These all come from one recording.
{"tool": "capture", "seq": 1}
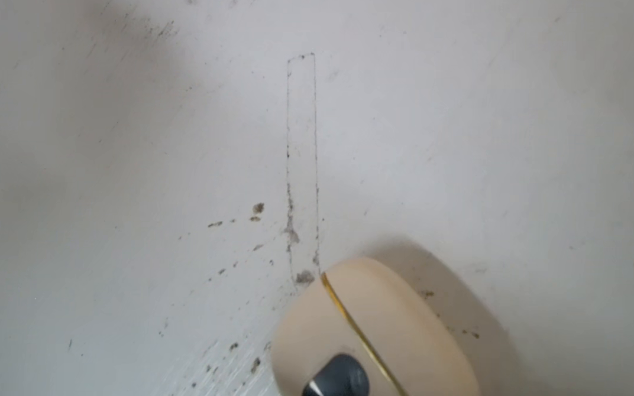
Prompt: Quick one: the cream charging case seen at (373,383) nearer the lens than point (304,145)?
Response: Yes

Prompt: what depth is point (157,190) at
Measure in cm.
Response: The scene depth at point (157,190) is 17.3 cm.

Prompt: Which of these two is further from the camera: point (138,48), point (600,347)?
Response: Comparing point (138,48) with point (600,347), the object at greater depth is point (138,48).

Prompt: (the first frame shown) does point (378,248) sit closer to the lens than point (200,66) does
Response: Yes

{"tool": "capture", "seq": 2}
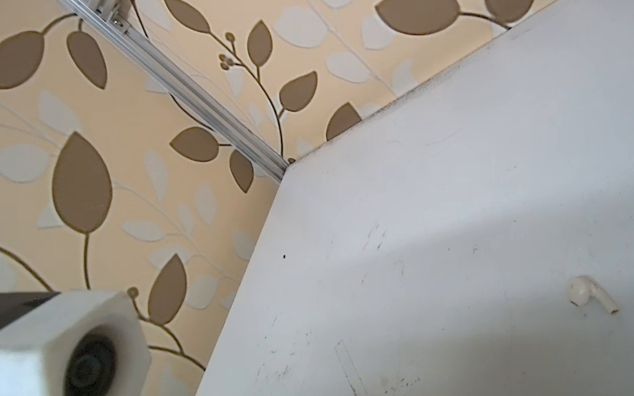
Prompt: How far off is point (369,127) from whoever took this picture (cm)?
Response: From where the picture was taken, point (369,127) is about 66.1 cm away.

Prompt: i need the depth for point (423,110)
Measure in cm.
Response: The z-distance from the camera to point (423,110) is 56.1 cm.

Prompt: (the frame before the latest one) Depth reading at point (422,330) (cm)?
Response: The estimated depth of point (422,330) from the camera is 9.4 cm.

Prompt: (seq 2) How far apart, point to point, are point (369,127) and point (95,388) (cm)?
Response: Point (369,127) and point (95,388) are 59.4 cm apart.

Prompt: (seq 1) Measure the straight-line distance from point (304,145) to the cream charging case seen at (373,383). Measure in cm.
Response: The 3D distance between point (304,145) and the cream charging case seen at (373,383) comes to 8.3 cm.

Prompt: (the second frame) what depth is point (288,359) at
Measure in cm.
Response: The camera sees point (288,359) at a depth of 46.5 cm.

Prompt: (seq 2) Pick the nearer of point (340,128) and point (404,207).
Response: From the camera's viewpoint, the closer of point (340,128) and point (404,207) is point (404,207).

